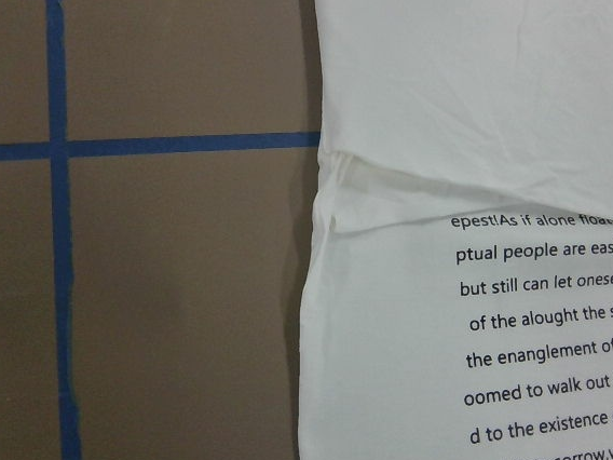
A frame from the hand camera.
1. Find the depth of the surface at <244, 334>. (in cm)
Somewhere near 29.2 centimetres.
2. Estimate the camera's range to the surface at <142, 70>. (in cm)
30.7 centimetres from the camera.
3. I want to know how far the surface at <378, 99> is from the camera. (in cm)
The camera is 33.4 centimetres from the surface at <378, 99>.
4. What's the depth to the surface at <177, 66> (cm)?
It's roughly 31.2 centimetres from the lens.
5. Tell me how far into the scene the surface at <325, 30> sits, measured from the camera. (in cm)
About 33.5 centimetres from the camera.
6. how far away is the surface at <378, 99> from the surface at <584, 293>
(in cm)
Straight line: 19.2 centimetres.
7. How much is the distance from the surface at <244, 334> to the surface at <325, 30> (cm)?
I get 20.4 centimetres.
